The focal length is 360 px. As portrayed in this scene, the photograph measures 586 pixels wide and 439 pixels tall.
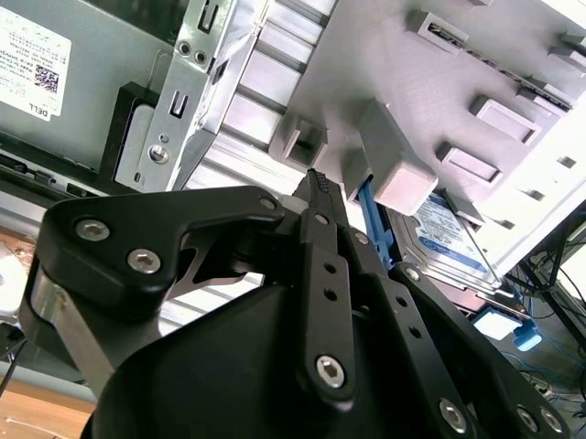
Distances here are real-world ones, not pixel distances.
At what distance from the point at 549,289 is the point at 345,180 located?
1007 mm

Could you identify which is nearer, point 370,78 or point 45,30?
point 45,30

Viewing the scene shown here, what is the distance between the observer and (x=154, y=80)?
0.162m

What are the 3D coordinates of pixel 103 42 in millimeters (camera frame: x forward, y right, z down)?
(155, -81, -76)

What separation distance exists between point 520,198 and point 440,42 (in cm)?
19.1

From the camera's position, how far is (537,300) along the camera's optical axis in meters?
1.468

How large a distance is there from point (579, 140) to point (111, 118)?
0.382m

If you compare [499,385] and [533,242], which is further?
[533,242]

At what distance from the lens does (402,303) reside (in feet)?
0.316

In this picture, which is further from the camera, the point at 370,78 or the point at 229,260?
the point at 370,78

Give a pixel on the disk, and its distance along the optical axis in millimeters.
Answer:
[451, 237], 278 millimeters

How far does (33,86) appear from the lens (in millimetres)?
166

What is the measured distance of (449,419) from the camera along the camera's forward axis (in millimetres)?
64

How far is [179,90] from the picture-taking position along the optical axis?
0.499ft

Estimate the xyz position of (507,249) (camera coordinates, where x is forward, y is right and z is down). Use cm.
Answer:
(39.5, 23.7, 3.5)

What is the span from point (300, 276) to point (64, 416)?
1.024m

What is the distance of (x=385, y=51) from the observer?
0.291 metres

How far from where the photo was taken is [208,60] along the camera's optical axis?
0.145 metres
